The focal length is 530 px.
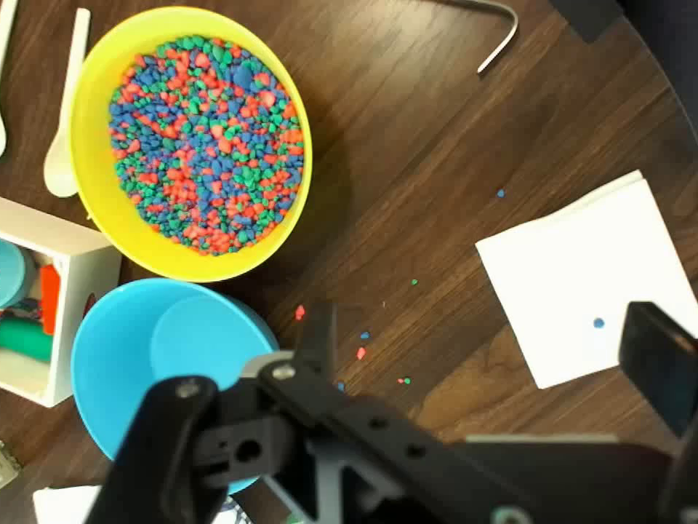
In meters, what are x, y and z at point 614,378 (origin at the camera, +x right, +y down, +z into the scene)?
(0.194, 0.085, 0.379)

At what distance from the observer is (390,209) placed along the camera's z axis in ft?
1.291

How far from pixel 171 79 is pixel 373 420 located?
34.3 cm

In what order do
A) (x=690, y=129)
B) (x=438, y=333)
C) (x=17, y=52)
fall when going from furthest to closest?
(x=17, y=52) → (x=438, y=333) → (x=690, y=129)

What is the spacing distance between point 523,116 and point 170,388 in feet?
1.039

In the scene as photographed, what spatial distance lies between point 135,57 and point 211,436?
33.7cm

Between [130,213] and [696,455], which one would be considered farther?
[130,213]

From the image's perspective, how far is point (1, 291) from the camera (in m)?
0.456

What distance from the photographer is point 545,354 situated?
387 mm

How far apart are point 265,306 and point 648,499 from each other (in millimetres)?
375

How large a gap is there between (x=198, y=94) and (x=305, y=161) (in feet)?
0.321

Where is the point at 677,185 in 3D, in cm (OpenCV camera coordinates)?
(21.5, -5.0, 34.0)

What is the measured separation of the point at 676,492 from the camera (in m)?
0.072

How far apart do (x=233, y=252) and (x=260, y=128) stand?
90mm

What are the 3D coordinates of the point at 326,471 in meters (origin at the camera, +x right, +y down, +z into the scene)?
(-0.004, 0.038, 0.096)

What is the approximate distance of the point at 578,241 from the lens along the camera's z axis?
36.0cm

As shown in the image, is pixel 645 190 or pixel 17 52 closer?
pixel 645 190

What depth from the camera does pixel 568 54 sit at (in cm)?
34.0

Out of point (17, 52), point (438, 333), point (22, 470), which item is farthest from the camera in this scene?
point (22, 470)

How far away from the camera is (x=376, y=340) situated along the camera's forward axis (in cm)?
42.0

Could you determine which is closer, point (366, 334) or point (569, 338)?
point (569, 338)

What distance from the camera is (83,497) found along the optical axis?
534mm

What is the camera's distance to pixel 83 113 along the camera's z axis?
1.228ft
